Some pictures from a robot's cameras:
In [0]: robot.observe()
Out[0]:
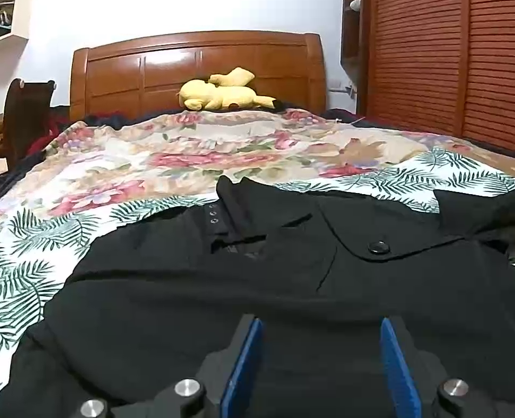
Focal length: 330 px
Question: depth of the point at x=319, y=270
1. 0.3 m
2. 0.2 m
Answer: 1

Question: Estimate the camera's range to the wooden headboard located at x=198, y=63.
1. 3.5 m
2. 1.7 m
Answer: 2

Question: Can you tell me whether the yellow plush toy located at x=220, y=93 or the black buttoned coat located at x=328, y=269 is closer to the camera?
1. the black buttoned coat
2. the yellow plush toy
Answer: 1

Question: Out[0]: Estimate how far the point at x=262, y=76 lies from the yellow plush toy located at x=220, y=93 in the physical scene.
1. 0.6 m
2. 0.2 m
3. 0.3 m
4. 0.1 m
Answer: 3

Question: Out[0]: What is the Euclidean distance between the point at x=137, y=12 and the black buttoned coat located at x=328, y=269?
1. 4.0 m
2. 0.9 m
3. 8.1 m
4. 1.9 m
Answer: 4

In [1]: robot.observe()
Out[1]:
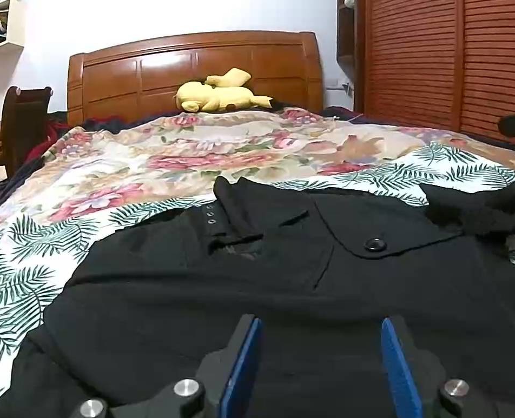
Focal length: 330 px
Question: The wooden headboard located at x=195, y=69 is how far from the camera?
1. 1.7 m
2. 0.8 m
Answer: 1

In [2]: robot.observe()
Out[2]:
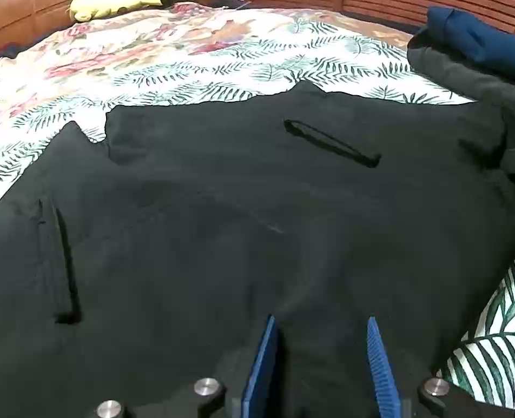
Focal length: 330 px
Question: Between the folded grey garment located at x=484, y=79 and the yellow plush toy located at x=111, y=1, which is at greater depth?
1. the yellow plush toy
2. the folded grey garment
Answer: 1

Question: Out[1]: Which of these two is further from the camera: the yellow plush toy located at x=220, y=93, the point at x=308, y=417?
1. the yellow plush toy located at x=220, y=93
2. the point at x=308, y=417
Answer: 1

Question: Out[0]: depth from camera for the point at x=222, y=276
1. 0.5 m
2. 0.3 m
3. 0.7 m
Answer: 2

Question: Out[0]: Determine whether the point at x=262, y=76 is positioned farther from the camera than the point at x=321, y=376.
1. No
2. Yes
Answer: 2

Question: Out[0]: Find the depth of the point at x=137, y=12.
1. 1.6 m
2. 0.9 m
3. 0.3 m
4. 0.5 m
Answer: 1

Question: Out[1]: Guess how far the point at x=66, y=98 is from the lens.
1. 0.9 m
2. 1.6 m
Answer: 2

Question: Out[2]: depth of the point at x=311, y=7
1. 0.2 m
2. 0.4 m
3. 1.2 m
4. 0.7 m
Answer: 3

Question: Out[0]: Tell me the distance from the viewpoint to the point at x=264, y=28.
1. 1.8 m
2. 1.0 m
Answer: 1

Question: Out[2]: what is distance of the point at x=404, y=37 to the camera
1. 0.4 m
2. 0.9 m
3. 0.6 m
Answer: 3

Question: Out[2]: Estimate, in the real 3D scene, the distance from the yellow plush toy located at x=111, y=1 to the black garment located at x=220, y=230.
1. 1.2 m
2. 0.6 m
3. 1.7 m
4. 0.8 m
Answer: 3

